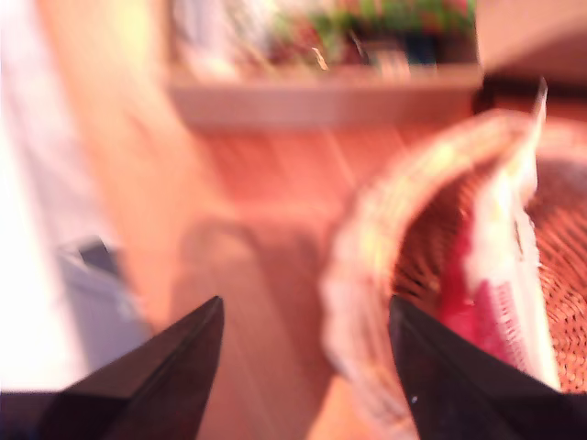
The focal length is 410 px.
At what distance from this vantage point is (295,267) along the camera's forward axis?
30.4cm

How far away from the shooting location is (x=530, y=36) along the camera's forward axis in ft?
0.90

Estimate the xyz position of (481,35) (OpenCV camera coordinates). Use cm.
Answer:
(11.8, -12.1, 27.0)

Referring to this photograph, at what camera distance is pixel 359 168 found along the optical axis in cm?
32.2

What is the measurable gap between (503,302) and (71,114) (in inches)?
13.03

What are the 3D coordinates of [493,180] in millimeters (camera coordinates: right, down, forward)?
(85, -19, 183)

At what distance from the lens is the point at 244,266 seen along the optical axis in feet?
1.00

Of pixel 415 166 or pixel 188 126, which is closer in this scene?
pixel 415 166

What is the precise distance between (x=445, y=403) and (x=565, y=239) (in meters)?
0.25

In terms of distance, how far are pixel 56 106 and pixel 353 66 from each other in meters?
0.24

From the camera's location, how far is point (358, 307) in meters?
0.18

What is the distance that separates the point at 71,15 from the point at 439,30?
0.981 feet

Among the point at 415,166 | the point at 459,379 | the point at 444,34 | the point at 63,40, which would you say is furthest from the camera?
the point at 63,40

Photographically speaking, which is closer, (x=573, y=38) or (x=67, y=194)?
(x=573, y=38)

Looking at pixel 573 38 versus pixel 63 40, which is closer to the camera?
pixel 573 38

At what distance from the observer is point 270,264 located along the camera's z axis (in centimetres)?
30.4

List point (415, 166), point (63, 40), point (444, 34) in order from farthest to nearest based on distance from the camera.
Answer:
point (63, 40) → point (444, 34) → point (415, 166)

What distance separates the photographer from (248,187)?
0.32 metres

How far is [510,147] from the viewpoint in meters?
0.19

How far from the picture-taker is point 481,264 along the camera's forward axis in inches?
7.02

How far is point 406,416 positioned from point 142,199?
0.24 m

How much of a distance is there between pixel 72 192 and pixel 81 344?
0.11 meters

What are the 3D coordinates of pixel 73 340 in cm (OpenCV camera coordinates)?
(-15.1, 7.9, 27.9)
